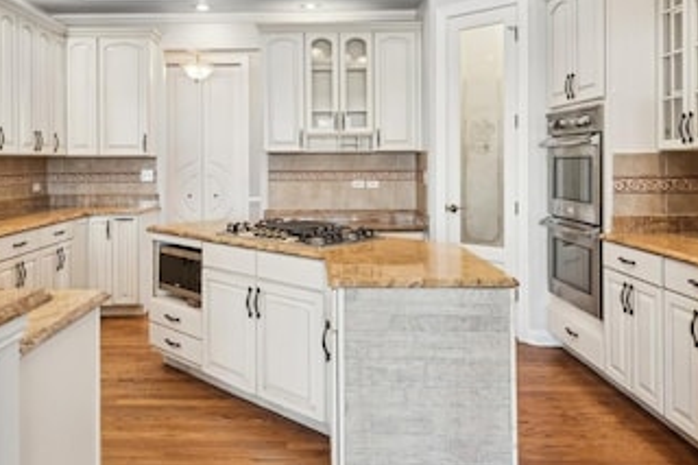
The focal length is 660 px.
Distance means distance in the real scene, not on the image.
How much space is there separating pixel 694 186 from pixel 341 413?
104 inches

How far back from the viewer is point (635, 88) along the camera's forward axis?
3.71 metres

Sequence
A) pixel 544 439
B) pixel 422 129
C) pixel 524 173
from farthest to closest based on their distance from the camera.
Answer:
pixel 422 129 > pixel 524 173 > pixel 544 439

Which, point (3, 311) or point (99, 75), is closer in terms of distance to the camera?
point (3, 311)

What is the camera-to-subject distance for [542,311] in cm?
453

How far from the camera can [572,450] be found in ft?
10.0

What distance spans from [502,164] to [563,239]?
71 cm

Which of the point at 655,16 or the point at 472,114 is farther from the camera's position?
the point at 472,114

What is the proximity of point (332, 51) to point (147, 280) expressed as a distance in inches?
94.5

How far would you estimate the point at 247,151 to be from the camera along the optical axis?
19.9 feet

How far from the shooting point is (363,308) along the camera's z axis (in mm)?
2278

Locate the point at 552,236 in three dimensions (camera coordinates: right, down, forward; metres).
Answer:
(1.30, 0.01, 4.34)

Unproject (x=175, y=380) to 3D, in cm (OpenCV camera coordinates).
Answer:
(-101, 84, 380)

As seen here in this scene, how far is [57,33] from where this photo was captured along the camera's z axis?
512 cm

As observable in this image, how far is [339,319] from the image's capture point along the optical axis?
230 centimetres

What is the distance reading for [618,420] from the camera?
3.40 metres

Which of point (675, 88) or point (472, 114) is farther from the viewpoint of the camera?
point (472, 114)

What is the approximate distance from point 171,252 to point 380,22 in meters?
2.66

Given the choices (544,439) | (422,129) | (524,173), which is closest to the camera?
(544,439)

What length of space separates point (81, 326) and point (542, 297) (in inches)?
134

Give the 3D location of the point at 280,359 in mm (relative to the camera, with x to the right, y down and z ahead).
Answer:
(-339, 596, 3206)

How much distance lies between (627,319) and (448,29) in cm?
247

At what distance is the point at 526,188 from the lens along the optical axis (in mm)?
4444
